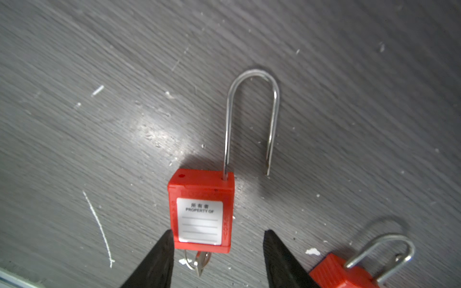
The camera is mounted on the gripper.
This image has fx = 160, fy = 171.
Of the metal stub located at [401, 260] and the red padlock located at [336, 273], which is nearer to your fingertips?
the red padlock

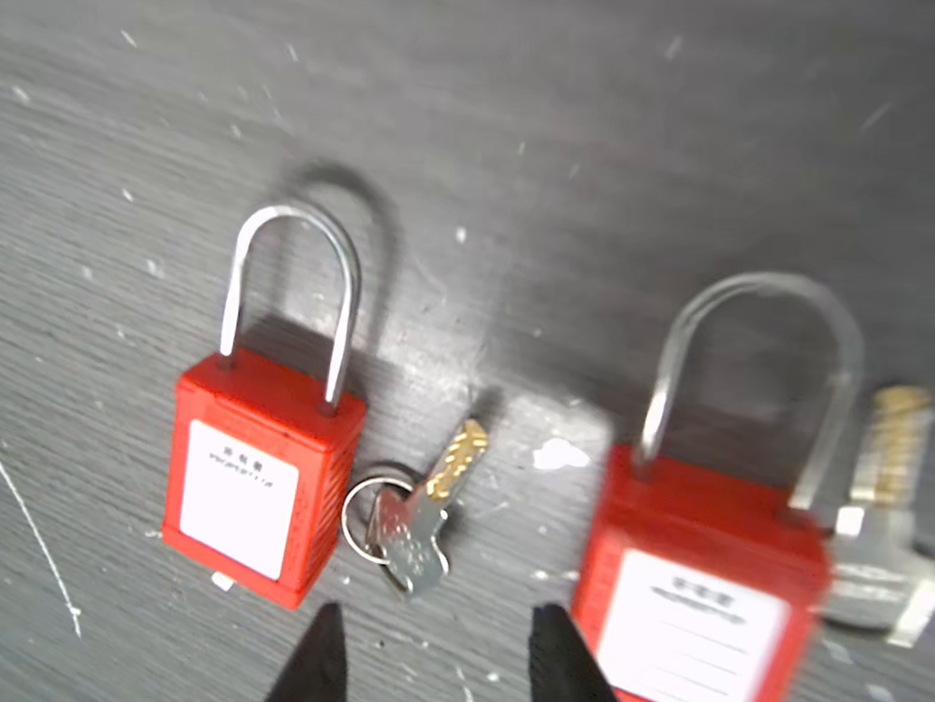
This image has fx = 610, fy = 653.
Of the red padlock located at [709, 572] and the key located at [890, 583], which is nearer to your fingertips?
the red padlock

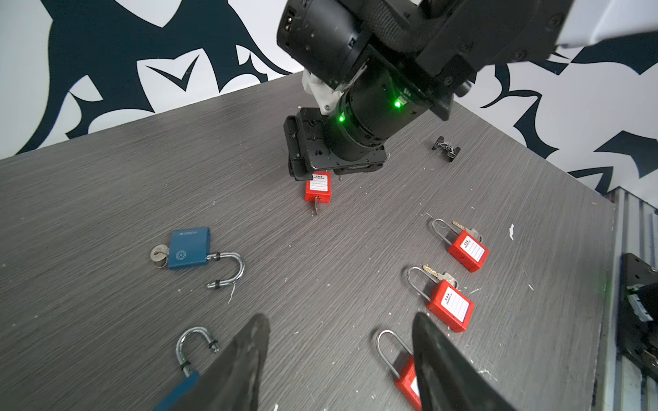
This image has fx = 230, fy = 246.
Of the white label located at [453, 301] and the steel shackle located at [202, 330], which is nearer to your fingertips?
the steel shackle

